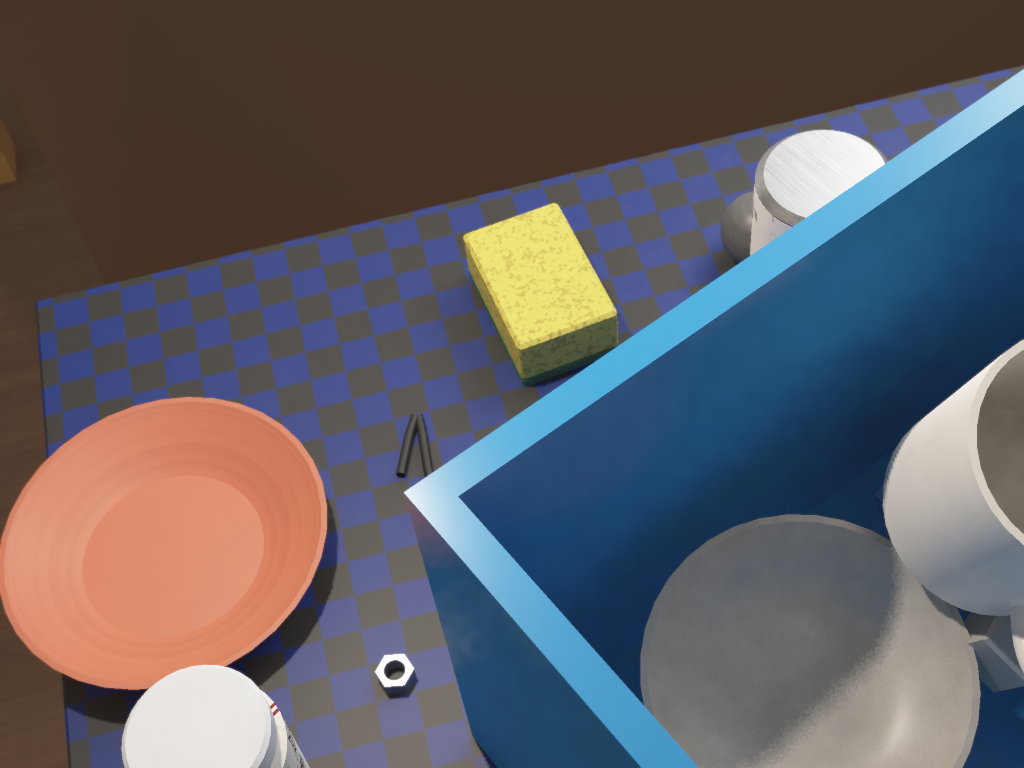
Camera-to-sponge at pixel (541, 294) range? approximately 811 mm
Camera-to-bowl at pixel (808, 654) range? approximately 640 mm
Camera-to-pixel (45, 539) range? approximately 777 mm
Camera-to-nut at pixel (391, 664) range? approximately 730 mm
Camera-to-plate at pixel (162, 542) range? approximately 781 mm
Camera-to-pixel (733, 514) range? approximately 699 mm
